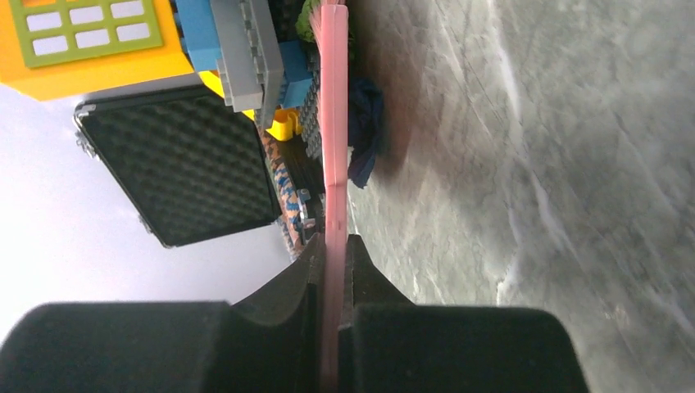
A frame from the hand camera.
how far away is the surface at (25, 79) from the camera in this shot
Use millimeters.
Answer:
195 millimeters
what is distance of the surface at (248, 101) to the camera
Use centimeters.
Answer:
23.3 centimeters
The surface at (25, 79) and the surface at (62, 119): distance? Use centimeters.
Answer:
27.7 centimeters
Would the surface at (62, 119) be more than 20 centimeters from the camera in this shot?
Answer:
yes
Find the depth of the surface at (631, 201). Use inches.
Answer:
3.0 inches
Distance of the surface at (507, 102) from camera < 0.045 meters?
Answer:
no
